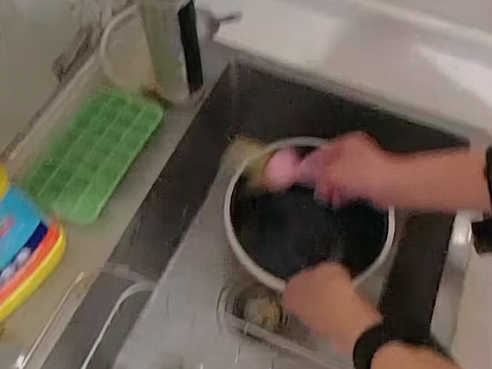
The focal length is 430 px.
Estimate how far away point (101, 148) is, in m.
0.518
